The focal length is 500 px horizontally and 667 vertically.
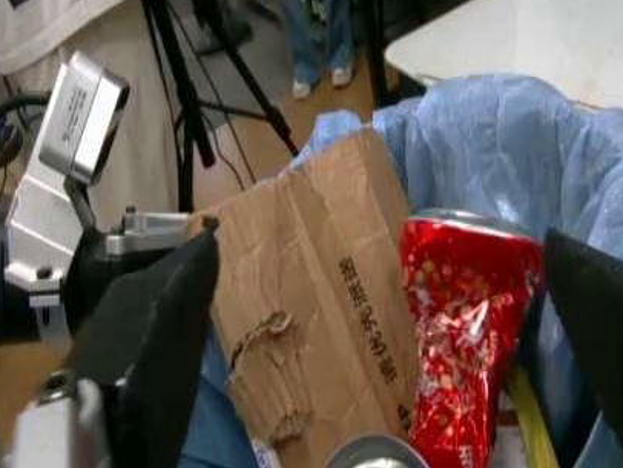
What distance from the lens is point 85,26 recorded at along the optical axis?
2.745ft

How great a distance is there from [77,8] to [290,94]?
177.2 centimetres

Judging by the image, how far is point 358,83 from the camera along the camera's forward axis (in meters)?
2.49

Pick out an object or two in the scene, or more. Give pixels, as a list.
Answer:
- crushed red can (458, 318)

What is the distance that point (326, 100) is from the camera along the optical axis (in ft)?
7.98

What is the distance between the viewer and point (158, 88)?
92.7 cm

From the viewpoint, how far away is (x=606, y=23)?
1.436ft

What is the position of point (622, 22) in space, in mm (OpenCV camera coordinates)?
(275, -141, 432)

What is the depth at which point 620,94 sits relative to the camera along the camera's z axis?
361mm

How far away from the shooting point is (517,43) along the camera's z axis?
1.522ft

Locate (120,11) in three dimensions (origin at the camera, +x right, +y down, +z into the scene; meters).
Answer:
(-0.324, -0.282, 0.855)

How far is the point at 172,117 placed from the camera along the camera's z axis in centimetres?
97.6
